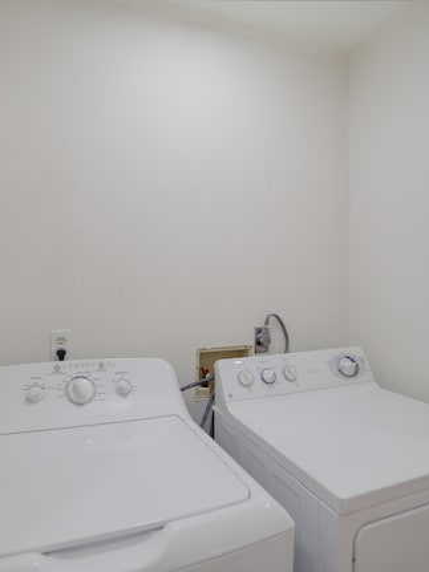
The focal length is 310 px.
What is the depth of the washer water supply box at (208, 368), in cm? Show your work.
Endpoints: (196, 399), (250, 345)
Real size ~ 34.8 cm
Size in the image = sqrt((250 - 196)**2 + (399 - 345)**2) = 76 px
Distance = focal length * real size / size in the image = 310 * 34.8 / 76 = 141.9 cm
